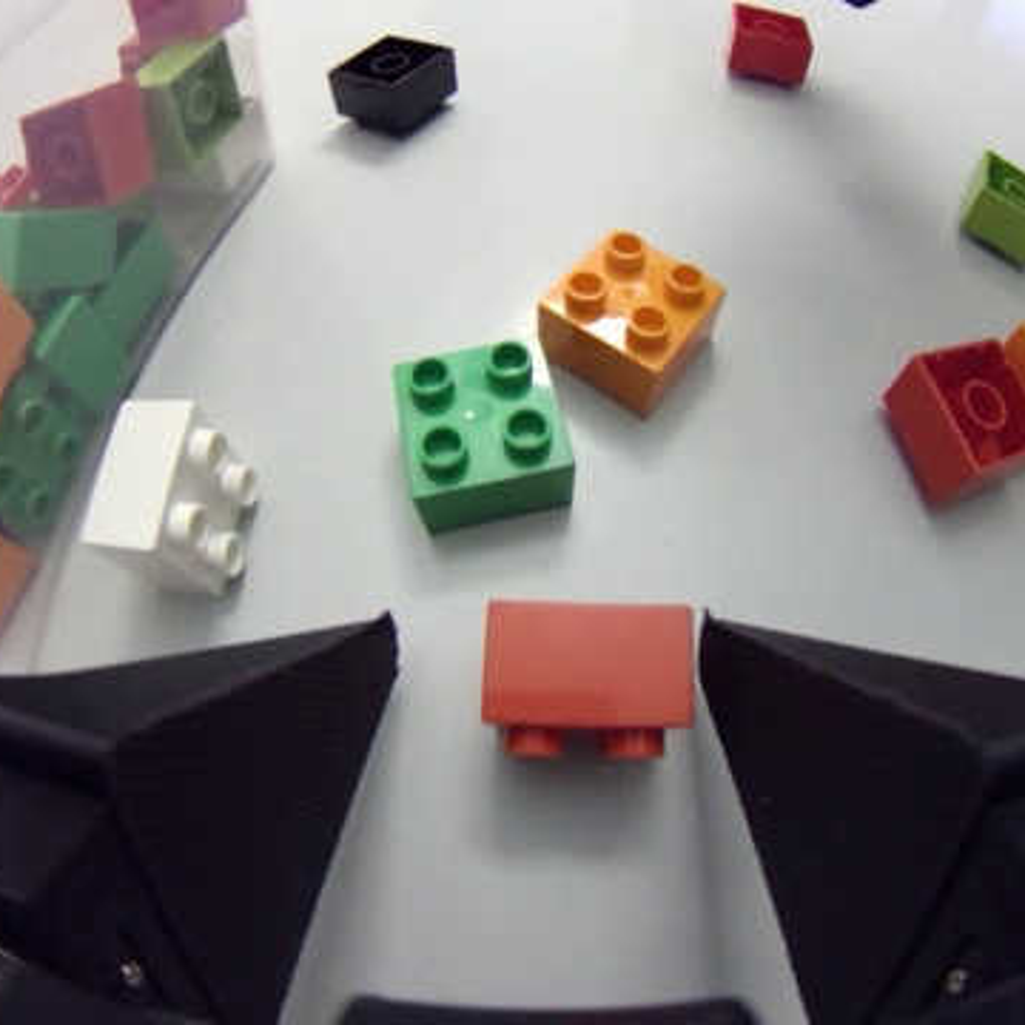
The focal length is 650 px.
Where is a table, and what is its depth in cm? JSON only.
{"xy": [804, 172], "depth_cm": 19.0}
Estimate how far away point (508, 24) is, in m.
0.236
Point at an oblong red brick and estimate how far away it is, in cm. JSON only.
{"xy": [587, 676], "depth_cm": 9.2}
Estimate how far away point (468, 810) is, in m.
0.110
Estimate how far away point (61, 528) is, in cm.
12.5
